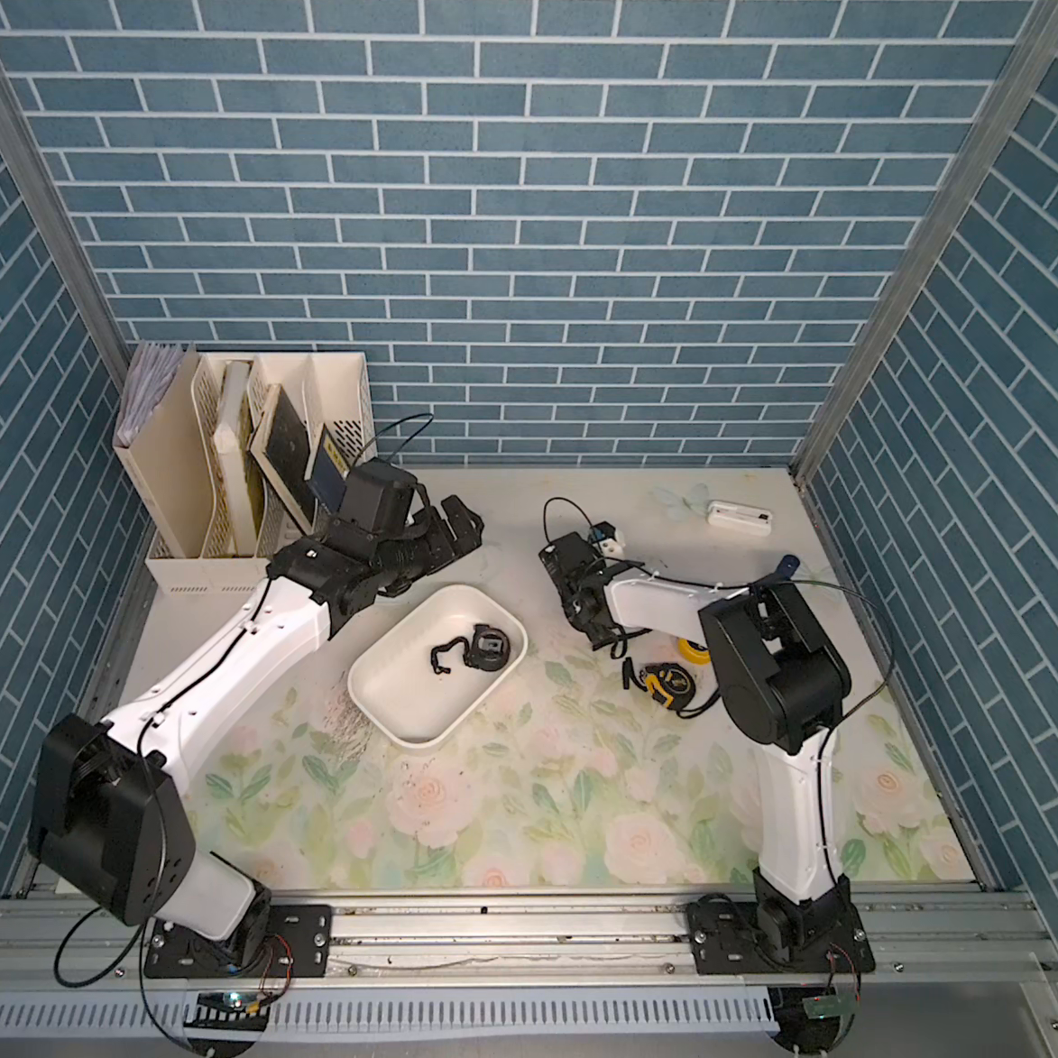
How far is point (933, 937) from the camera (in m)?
0.775
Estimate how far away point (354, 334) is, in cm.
105.6
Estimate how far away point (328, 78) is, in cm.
78.4
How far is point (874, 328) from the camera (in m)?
1.028
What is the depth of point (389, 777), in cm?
87.8
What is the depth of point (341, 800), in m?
0.859
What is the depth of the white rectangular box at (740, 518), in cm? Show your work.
Opposite edges: (705, 513), (775, 523)
Real size ~ 12.1 cm
Apparent size = sqrt((775 - 705)**2 + (523 - 513)**2) = 71 px
Focal length ~ 660 px
Depth = focal length * real size / apparent size = 660 * 12.1 / 71 = 112.5 cm
